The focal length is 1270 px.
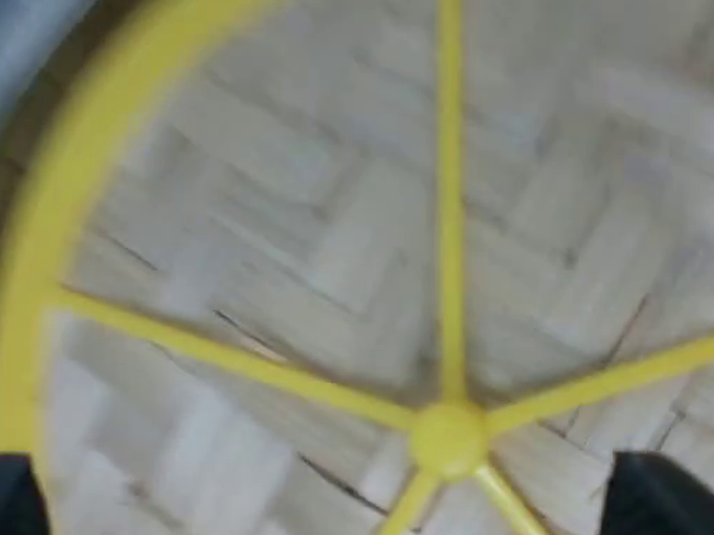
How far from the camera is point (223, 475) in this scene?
314 mm

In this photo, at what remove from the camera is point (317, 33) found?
1.022 feet

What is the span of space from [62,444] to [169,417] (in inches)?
1.09

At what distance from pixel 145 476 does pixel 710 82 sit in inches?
6.51

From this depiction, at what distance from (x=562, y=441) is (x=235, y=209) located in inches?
3.79

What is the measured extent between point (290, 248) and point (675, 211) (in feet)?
0.300

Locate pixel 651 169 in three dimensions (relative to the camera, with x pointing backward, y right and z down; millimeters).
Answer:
(-300, 68, -23)

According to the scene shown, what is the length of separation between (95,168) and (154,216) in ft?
0.062

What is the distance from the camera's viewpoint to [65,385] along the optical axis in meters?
0.316

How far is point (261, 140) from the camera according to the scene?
12.36 inches

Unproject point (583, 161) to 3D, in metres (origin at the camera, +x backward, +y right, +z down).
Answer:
(-0.302, 0.053, -0.025)

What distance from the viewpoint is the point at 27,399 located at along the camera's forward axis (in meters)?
0.313

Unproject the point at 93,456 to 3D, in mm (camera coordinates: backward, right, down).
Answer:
(-317, -66, 47)

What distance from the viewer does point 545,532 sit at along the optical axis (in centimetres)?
29.9

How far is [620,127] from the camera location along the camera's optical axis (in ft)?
0.988

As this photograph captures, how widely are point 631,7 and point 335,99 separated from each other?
0.073 metres

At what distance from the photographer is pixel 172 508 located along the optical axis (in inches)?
12.40

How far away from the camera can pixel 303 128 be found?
1.026ft
